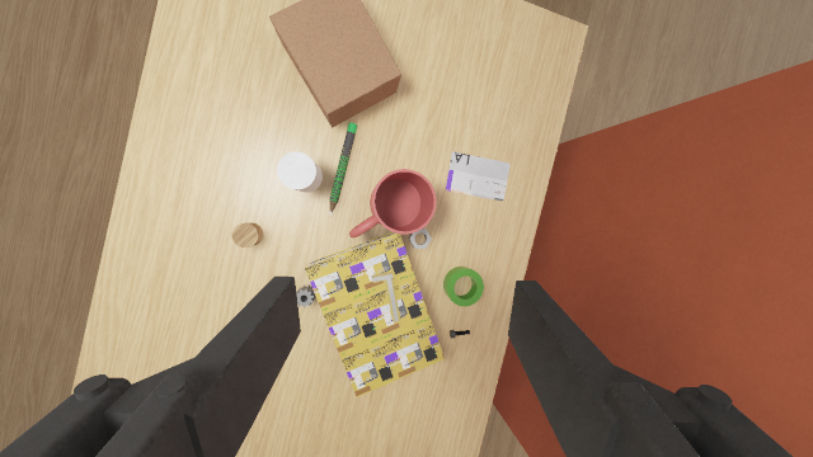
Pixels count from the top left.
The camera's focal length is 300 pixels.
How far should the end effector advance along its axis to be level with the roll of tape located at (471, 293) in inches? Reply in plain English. Looks like 10.7 in.
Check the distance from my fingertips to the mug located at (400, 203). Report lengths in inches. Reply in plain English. Around 11.8 in to the mug located at (400, 203).
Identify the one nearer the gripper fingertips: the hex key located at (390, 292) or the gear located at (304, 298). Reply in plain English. Go with the hex key.
